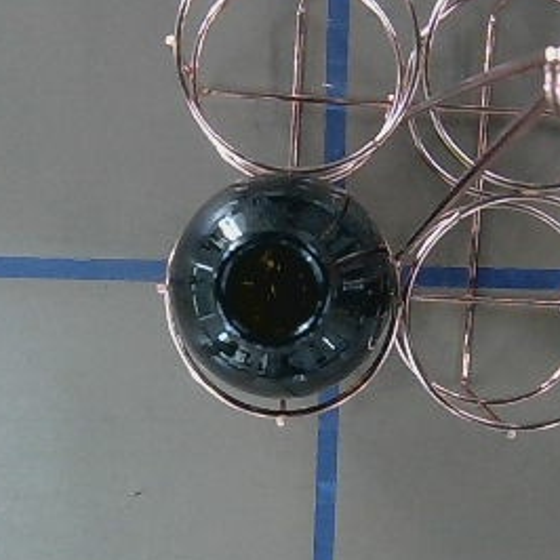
### In this image, is the bottle at pixel 283,278 narrower than 0.03 m? (Y/N)
N.

